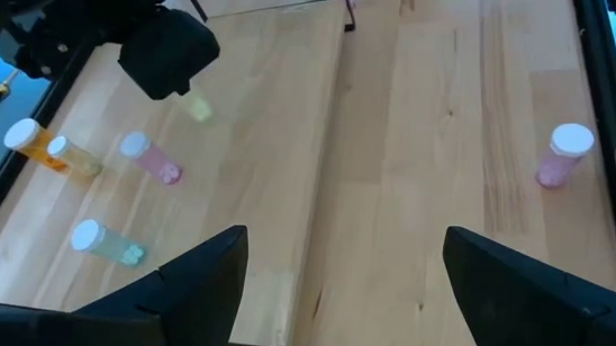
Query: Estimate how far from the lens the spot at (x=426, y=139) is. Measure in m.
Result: 0.372 m
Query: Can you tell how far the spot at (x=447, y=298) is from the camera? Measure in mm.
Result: 293 mm
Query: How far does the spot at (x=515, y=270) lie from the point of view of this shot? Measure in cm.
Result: 7.5 cm
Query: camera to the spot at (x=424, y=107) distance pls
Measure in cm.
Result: 39.3 cm
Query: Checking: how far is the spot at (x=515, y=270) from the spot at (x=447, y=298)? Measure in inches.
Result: 9.6 in
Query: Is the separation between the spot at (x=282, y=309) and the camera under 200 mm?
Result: nope
